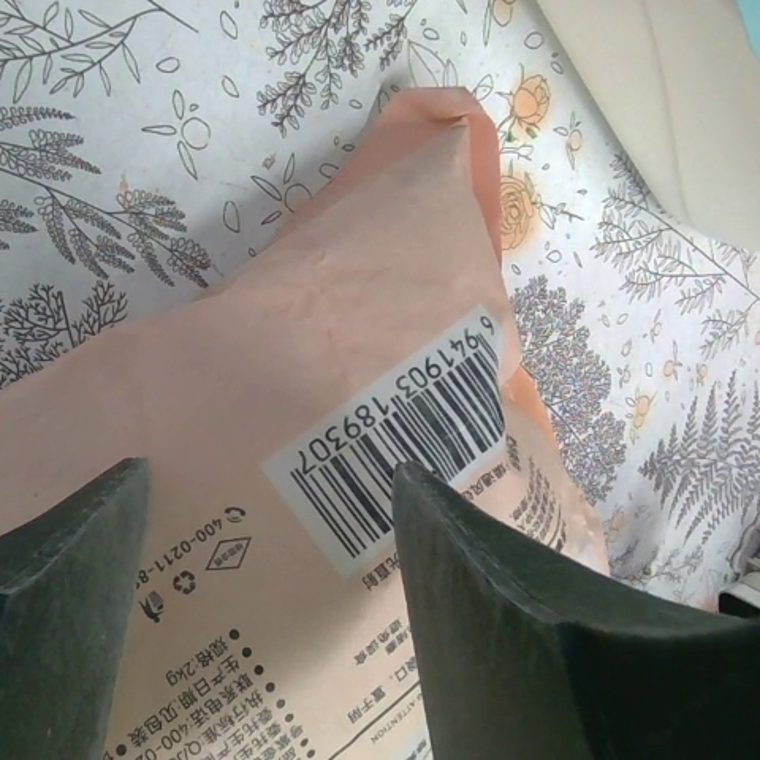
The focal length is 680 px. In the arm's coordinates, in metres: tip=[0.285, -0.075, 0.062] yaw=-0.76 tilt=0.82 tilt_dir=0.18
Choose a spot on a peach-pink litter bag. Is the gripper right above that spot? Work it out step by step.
Peach-pink litter bag: pixel (326, 372)
Going straight down, the gripper lands at: (261, 466)
Gap right in the image ≈ 0.020 m
Gap up in the image ≈ 0.019 m
Image right, in the arm's axes = (cos(yaw), sin(yaw)) = (cos(-0.76), sin(-0.76)) = (0.725, -0.689)
Image up, in the arm's axes = (-sin(yaw), cos(yaw)) = (0.689, 0.725)
Move = gap right × image right + gap up × image up = 0.020 × (0.725, -0.689) + 0.019 × (0.689, 0.725) = (0.028, 0.000) m
Goal = tip + move = (0.285, -0.075) + (0.028, 0.000) = (0.313, -0.075) m
Length of the move = √(0.028² + 0.000²) = 0.028 m
Lined up (within 0.02 m)? 0.028 ≥ 0.02, so no
